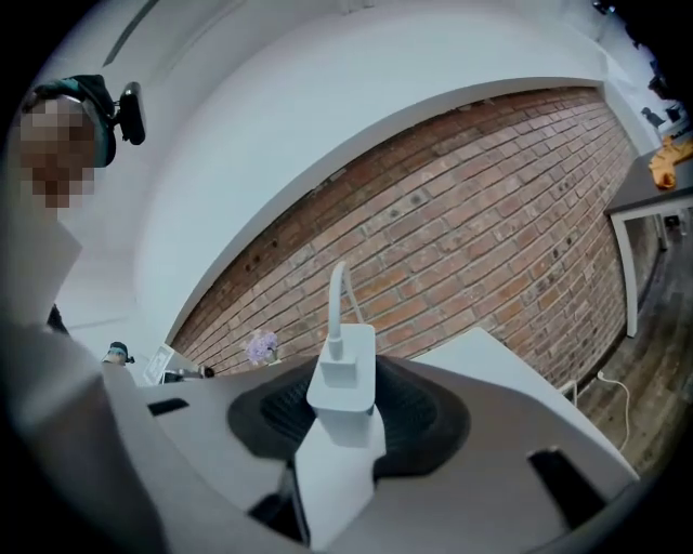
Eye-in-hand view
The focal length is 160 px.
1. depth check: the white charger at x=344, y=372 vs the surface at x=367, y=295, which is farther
That would be the surface at x=367, y=295.
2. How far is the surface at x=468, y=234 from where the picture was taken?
Roughly 44.9 centimetres.
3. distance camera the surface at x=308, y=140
Around 42.9 centimetres.
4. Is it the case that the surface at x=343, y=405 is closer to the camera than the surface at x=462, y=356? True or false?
true
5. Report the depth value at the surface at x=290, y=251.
Around 63.0 centimetres.
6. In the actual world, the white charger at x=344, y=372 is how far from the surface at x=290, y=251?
About 60.9 centimetres, straight-line.
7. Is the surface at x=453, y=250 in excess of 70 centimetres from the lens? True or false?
false
